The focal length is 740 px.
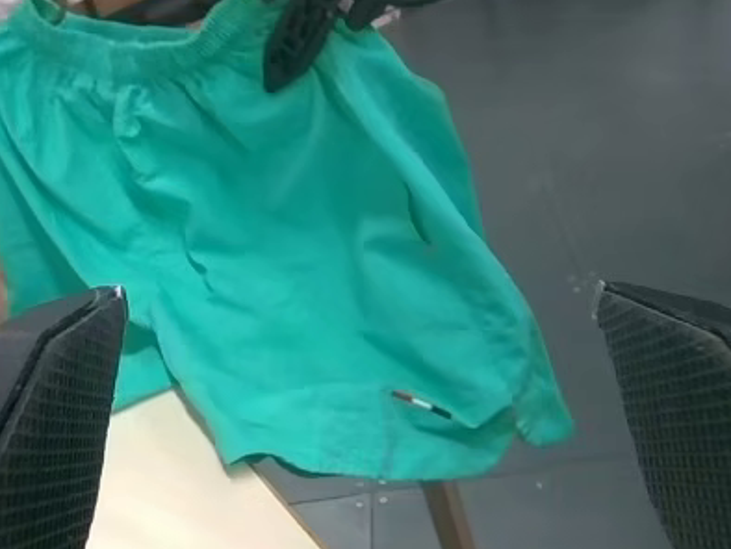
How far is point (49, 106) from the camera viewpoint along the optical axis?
456 millimetres

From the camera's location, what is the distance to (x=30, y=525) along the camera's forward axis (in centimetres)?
6.9

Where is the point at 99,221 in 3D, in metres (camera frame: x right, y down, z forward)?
(-0.174, -0.035, 0.467)

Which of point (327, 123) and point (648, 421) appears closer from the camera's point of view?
point (648, 421)

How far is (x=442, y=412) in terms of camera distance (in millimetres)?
440

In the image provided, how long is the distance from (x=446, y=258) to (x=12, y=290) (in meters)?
0.31

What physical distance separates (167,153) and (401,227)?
0.519ft

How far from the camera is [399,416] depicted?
0.43 m

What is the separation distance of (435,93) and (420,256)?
9.7 cm

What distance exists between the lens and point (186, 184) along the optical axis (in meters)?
0.47

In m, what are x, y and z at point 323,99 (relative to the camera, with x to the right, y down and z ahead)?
(-0.025, -0.104, 0.428)

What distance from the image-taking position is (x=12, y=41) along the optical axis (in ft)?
1.46

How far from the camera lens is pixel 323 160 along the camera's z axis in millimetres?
445

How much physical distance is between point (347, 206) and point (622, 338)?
0.36 metres

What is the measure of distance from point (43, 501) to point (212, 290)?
402 millimetres

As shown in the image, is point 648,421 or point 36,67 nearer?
point 648,421

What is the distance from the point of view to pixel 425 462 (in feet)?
1.41

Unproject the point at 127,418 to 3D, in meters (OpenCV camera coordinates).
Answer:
(-0.140, 0.085, 0.424)

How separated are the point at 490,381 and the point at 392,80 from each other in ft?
0.61

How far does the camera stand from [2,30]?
0.44 meters

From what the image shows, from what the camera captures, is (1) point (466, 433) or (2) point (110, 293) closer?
(2) point (110, 293)
